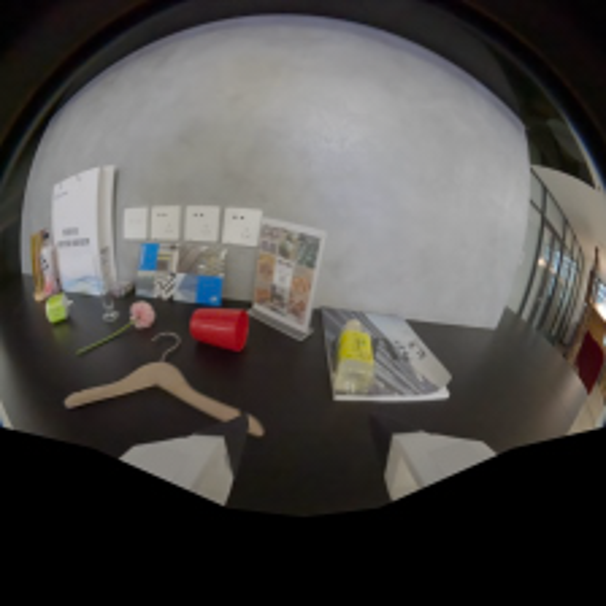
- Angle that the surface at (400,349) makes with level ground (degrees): 3°
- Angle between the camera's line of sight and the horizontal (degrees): 25°
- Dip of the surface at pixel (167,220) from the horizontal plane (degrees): 88°
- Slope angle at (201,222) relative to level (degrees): 88°
